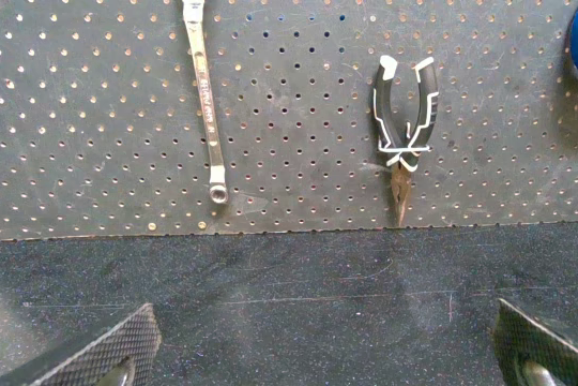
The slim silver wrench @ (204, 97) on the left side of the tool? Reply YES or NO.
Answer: YES.
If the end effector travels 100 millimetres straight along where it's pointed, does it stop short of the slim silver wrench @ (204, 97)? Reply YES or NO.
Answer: YES.
